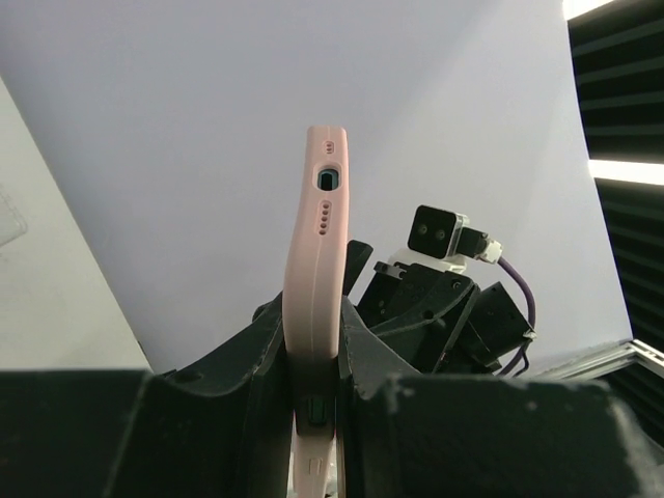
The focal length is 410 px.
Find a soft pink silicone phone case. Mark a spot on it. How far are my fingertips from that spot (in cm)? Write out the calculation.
Where the fingertips would meet: at (316, 300), depth ≈ 14.9 cm
Soft pink silicone phone case: at (316, 256), depth ≈ 8.5 cm
Forward = object depth - fingertip depth = 8.5 - 14.9 = -6.4 cm
Right of the fingertips ≈ 0.2 cm
Down from the fingertips ≈ -1.6 cm
Distance = √(forward² + right² + down²) = √((-6.4)² + 0.2² + (-1.6)²) = 6.6 cm
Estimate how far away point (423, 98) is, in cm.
72.6
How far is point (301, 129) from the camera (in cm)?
70.9
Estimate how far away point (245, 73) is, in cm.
67.5
